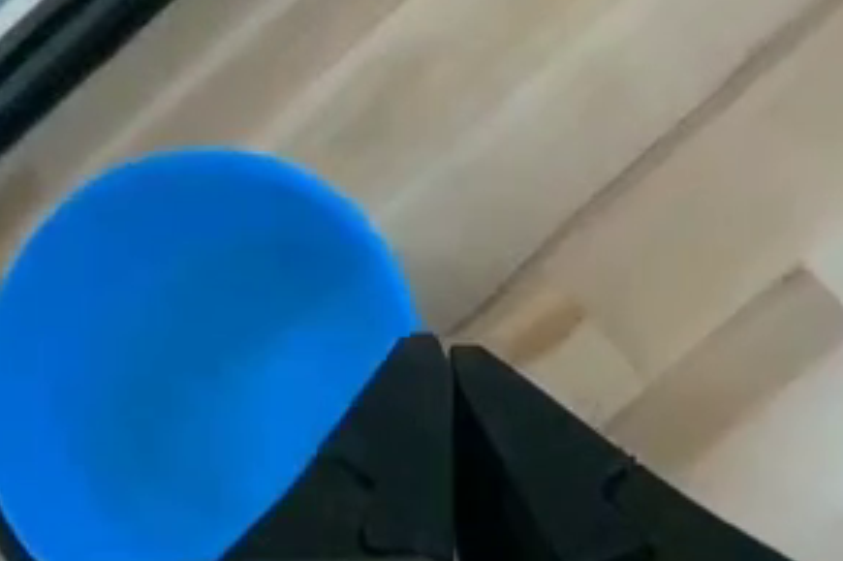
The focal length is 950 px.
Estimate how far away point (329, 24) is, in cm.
29.2
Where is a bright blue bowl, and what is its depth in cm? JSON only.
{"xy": [204, 306], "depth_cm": 27.9}
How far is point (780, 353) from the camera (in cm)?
25.2
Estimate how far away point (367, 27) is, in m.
0.289
